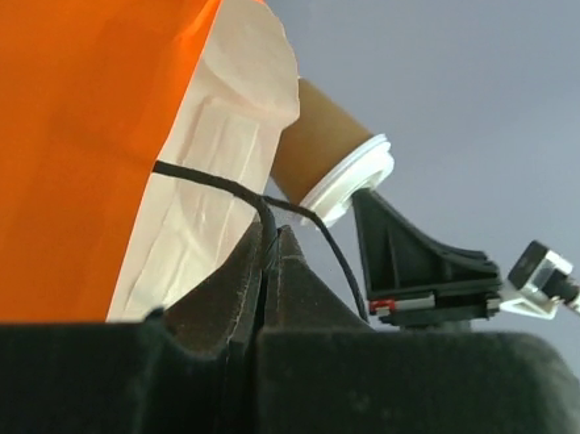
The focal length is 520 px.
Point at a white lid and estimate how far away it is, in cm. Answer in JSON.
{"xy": [370, 163], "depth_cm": 35.1}
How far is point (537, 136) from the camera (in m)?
0.659
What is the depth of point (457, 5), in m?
0.693
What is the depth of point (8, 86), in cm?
17.9
